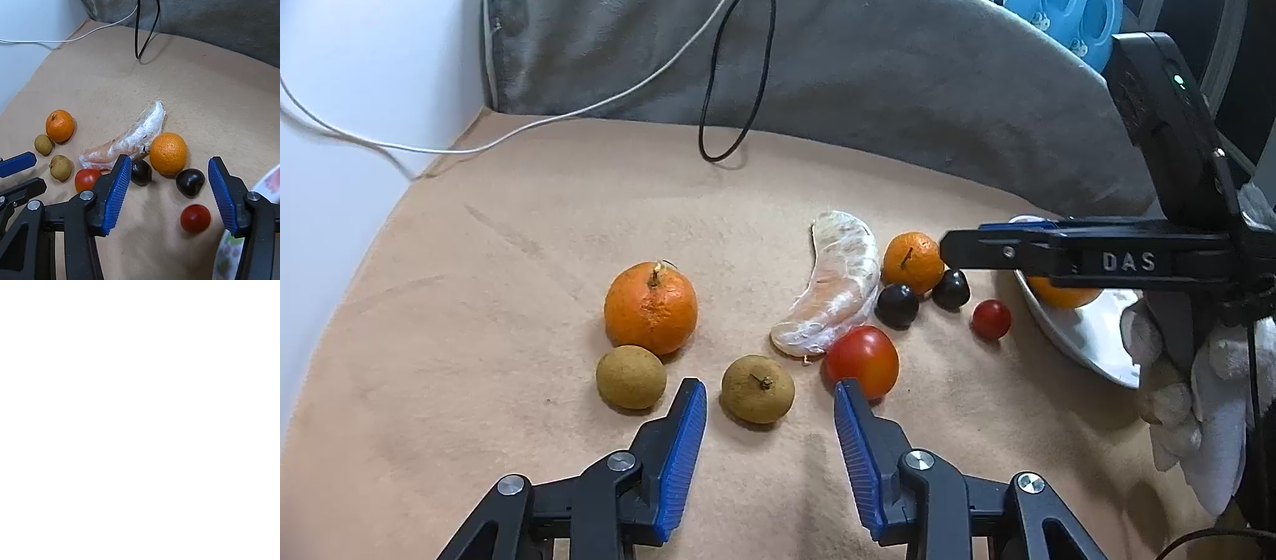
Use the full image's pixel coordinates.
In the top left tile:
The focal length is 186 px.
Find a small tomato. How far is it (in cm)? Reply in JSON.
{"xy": [195, 218], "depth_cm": 12.2}
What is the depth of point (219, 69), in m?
0.222
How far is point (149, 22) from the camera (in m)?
0.293
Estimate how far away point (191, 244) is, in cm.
12.5
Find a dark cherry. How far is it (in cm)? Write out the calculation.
Pixel: (190, 182)
Endpoints: (180, 192), (201, 171)
Apparent span = √((201 - 180)² + (192 - 171)²) = 30 px
Physical span ≈ 2.4 cm
Depth = focal length · physical span / apparent span = 186 · 2.4 / 30 = 14.9 cm
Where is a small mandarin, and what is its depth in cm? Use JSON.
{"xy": [168, 153], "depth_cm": 14.7}
